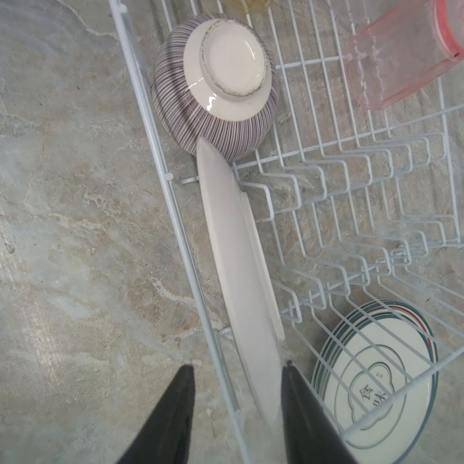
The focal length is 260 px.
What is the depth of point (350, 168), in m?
0.326
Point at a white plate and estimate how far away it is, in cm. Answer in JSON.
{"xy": [379, 443], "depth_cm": 32.7}
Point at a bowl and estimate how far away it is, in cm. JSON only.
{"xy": [215, 78], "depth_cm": 18.1}
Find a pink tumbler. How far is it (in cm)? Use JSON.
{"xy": [426, 34], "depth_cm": 21.9}
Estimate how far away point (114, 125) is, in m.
0.235
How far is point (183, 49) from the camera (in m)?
0.180
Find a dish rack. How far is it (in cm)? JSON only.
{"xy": [351, 178], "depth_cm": 32.7}
